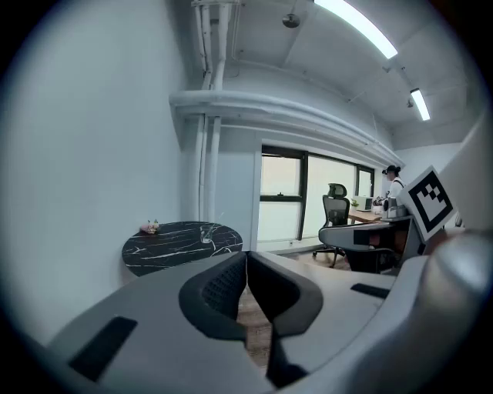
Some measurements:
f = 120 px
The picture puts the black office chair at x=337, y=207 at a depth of 143.2 cm.
